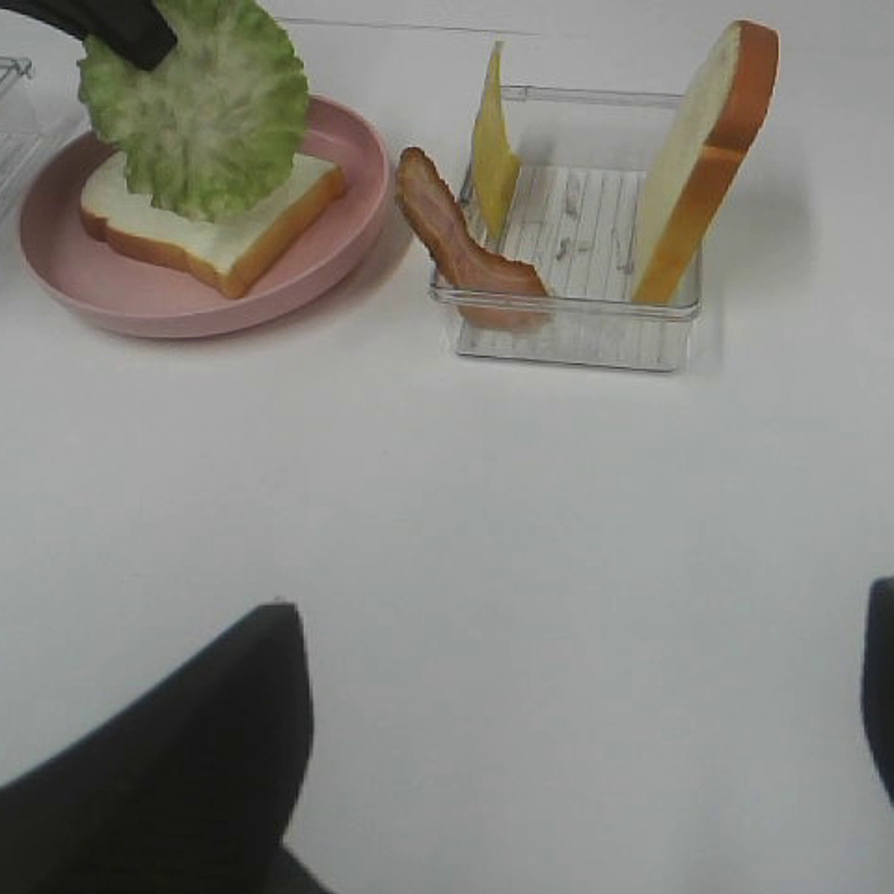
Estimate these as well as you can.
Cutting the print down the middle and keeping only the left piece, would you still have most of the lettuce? Yes
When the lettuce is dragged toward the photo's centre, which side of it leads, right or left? Right
